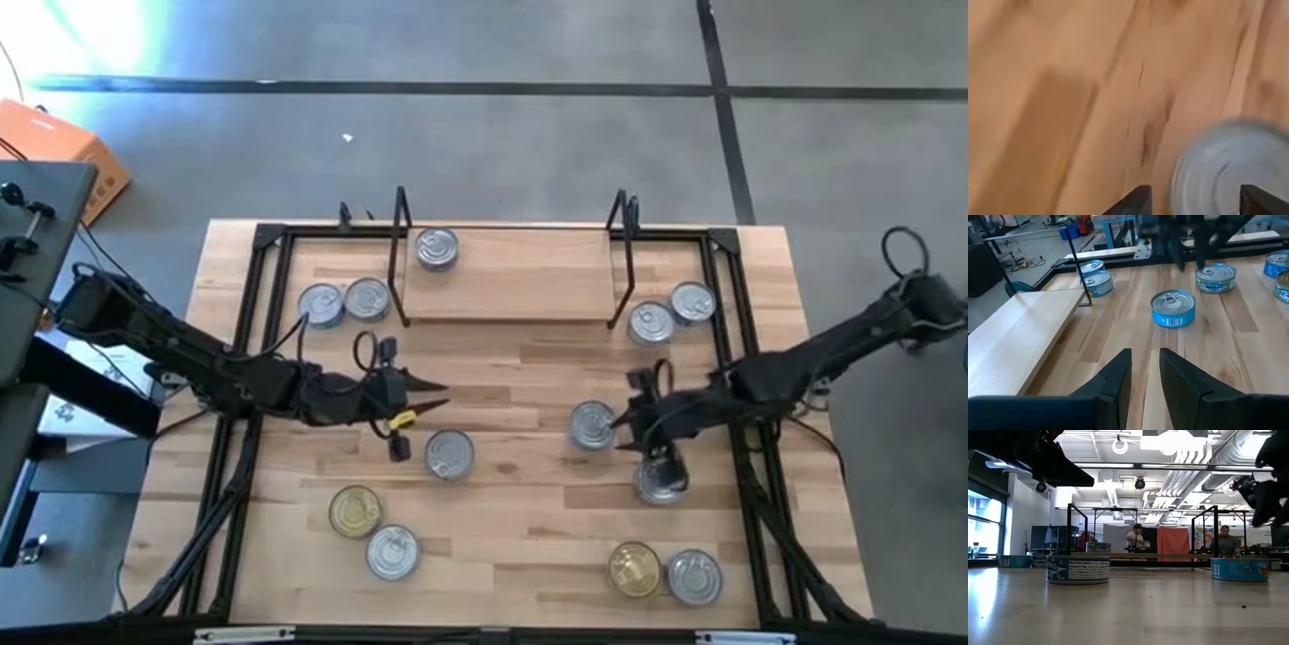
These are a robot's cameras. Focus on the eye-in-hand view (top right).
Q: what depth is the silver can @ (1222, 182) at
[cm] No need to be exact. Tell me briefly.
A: Looks like 17 centimetres.
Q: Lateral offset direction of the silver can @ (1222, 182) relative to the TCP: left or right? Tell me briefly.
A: I'd say right.
